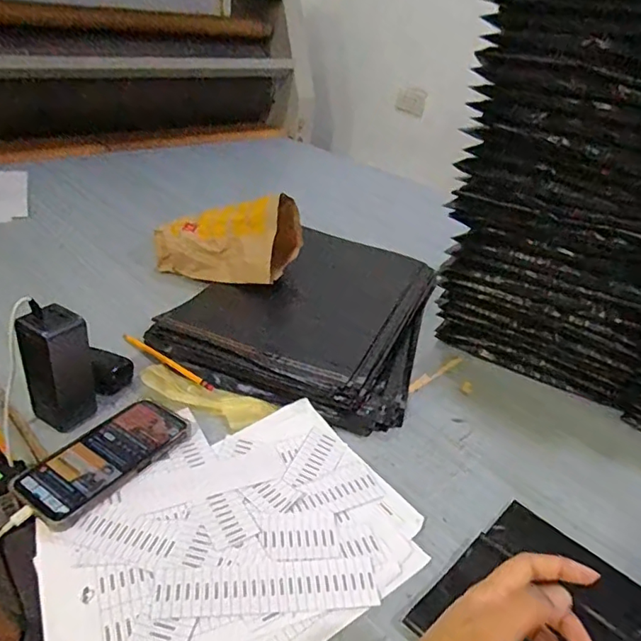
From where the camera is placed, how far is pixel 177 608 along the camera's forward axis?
41.8cm

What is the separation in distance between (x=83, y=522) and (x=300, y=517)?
8.00 inches

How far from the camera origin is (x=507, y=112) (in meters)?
0.62

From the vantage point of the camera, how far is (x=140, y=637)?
39.6 centimetres

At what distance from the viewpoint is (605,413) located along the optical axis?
0.72 metres

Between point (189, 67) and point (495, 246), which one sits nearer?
point (495, 246)

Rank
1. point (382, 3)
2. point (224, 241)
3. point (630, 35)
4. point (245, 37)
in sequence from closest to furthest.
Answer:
point (630, 35) → point (224, 241) → point (245, 37) → point (382, 3)

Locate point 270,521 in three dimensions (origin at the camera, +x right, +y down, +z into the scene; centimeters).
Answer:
(-4.9, 19.4, 50.2)

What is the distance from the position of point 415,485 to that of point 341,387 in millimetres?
146

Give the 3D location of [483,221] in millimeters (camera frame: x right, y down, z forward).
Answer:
(207, -126, 678)

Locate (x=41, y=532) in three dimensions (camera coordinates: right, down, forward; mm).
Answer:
(-253, 192, 464)

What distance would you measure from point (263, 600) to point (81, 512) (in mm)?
192

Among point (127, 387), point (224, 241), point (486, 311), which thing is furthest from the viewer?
point (224, 241)

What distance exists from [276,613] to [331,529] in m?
0.10

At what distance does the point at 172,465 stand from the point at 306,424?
0.16 meters

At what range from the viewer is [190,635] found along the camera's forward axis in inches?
15.84

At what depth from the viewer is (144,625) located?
1.321 ft

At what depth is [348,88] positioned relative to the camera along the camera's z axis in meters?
2.13

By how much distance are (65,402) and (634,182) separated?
66.7 centimetres

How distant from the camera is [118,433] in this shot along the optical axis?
561 millimetres

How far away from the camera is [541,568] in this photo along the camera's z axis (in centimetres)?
32.9

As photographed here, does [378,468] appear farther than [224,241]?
No

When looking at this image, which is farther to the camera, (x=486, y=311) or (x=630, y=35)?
(x=486, y=311)
